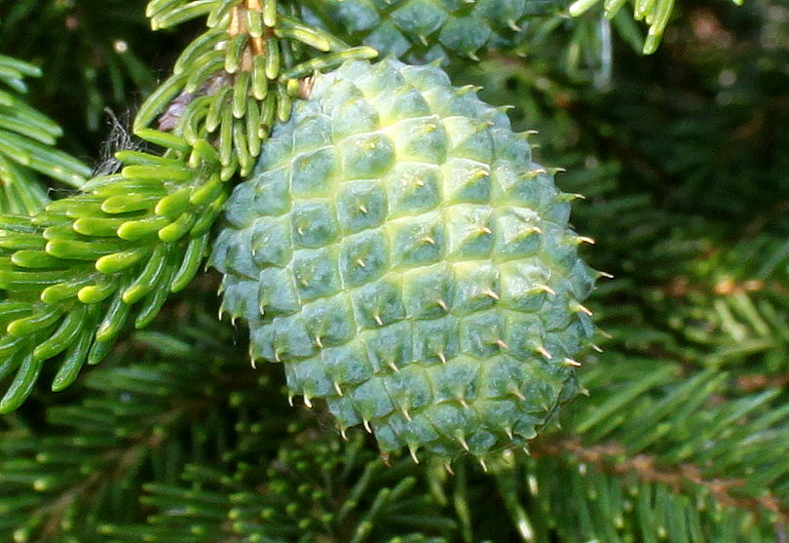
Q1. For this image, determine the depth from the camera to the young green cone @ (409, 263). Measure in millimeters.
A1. 190 mm

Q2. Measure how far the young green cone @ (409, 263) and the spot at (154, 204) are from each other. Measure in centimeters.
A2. 3.6 cm

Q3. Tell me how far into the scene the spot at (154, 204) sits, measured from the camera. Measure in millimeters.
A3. 189 mm

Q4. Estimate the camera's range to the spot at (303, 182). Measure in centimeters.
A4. 19.1 cm

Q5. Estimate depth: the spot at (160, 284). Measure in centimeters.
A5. 19.4 cm

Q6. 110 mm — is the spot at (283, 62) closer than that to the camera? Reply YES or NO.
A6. NO

